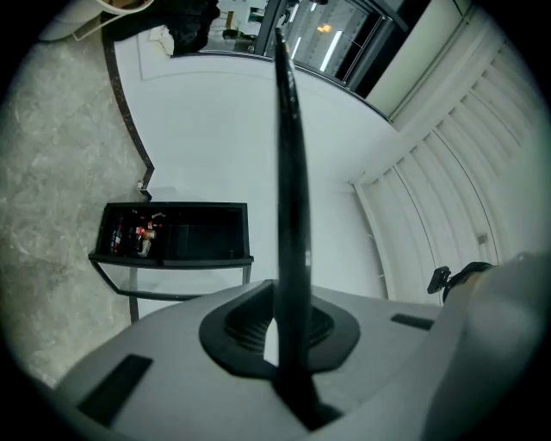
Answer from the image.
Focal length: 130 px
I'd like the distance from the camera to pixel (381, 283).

From the lens, pixel (381, 283) is about 1.37 m away.

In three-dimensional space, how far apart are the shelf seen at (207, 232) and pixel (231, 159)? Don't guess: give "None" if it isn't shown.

As the crow flies, the shelf seen at (207, 232) to pixel (231, 159) is 0.75 m.

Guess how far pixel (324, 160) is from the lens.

Measured from the camera, pixel (324, 160) is 1.35 m away.

